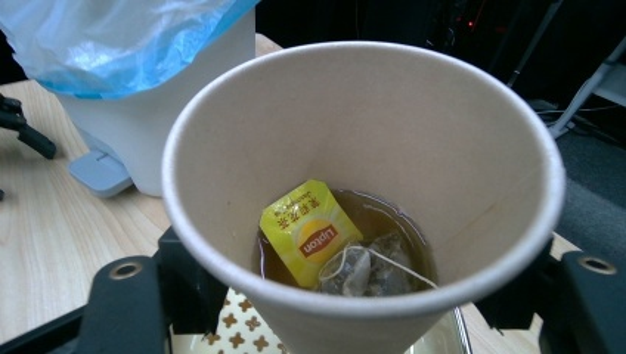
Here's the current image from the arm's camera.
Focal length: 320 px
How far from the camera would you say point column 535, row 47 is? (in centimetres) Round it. I'd estimate 169 centimetres.
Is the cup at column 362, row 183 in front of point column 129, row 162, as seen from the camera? yes
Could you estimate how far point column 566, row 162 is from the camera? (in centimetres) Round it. Approximately 155 centimetres.
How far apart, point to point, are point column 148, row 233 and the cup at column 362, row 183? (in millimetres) About 267 millimetres, straight-line.
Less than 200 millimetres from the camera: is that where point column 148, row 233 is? no
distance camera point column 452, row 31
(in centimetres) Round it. 179 centimetres from the camera.
